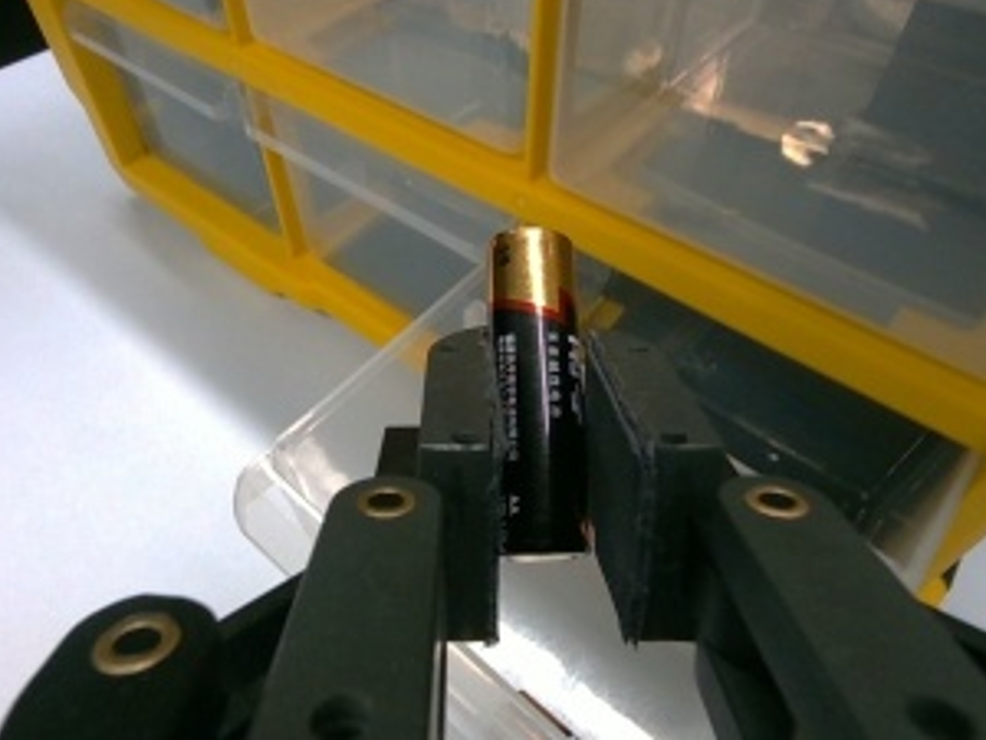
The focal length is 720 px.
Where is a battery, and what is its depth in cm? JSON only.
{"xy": [537, 402], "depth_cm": 8.8}
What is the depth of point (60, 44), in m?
0.311
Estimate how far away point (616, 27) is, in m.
0.147
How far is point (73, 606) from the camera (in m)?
0.234
